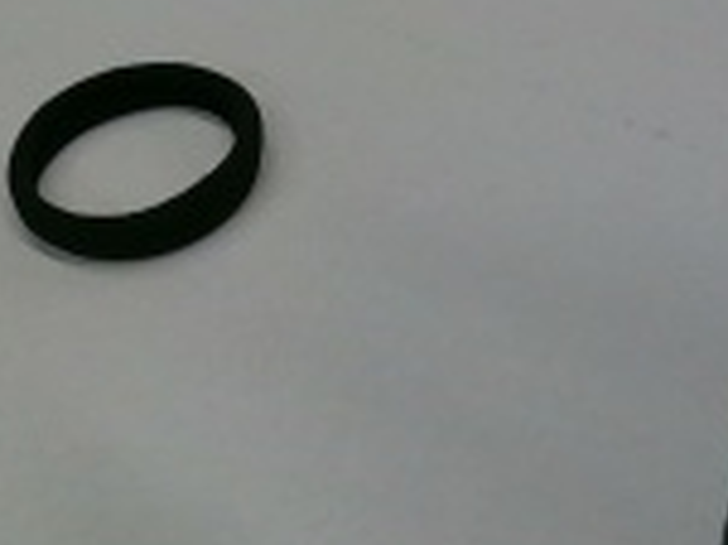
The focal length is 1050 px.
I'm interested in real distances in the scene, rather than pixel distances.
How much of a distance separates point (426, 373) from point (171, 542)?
46 mm

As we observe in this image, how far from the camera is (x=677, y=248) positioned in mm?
180

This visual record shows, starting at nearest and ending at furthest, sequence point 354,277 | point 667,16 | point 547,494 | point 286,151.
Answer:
point 547,494 → point 354,277 → point 286,151 → point 667,16

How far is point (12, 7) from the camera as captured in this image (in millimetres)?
232

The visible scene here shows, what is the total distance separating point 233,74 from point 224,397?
0.263 ft

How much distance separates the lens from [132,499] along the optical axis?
146 millimetres

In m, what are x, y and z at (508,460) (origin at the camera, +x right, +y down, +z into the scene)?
(0.019, 0.026, 0.153)

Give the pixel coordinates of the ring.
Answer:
(132, 166)

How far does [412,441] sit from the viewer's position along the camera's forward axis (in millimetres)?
154

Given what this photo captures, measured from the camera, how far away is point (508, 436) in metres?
0.155

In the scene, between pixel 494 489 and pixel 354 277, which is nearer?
pixel 494 489

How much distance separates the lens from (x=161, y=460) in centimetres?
15.1

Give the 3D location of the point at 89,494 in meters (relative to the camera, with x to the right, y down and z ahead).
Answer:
(-0.040, 0.032, 0.147)

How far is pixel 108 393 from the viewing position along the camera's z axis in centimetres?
15.9

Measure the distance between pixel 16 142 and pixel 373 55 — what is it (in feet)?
0.237

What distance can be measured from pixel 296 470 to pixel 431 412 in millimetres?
22

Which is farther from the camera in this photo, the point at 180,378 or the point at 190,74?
the point at 190,74

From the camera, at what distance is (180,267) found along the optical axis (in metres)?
0.177
